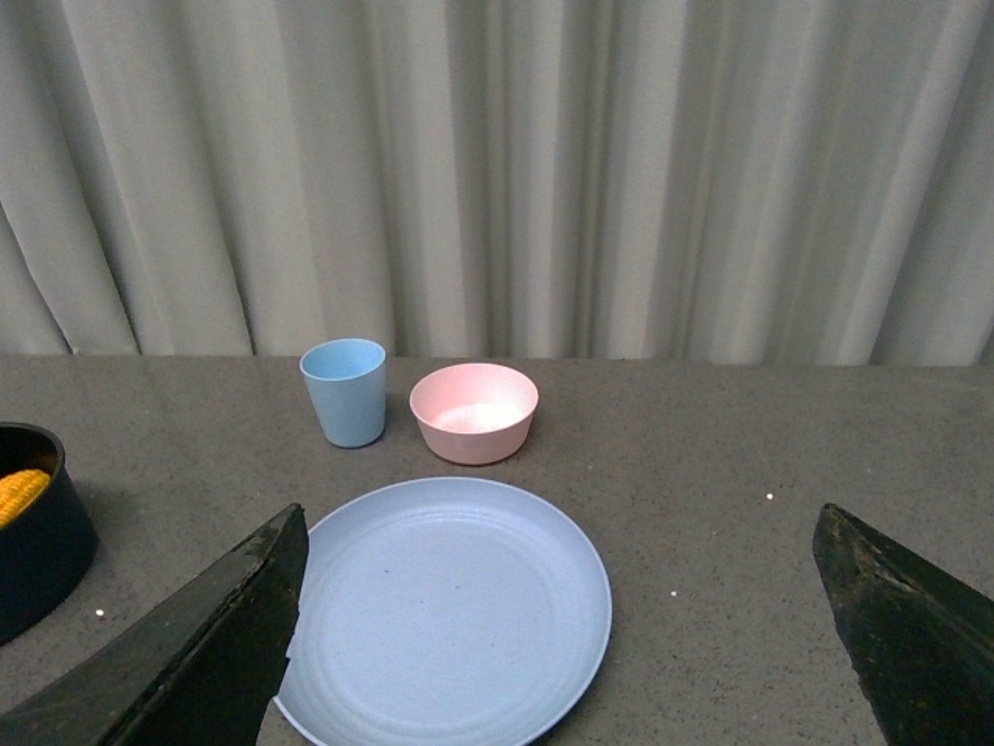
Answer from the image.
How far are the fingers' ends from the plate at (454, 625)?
~13.2 inches
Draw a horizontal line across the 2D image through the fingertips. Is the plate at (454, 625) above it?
no
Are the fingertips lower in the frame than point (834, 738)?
no
